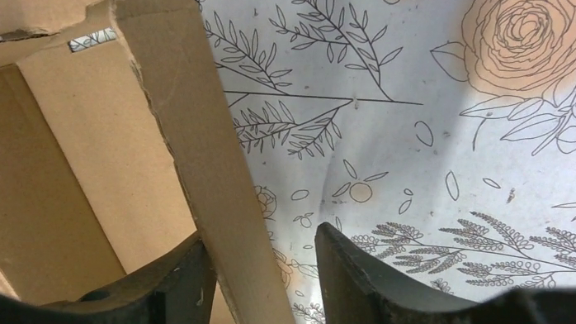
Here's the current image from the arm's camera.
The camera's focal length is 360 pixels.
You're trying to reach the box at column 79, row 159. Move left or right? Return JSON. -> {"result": "left"}
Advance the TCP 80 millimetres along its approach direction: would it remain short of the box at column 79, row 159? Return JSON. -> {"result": false}
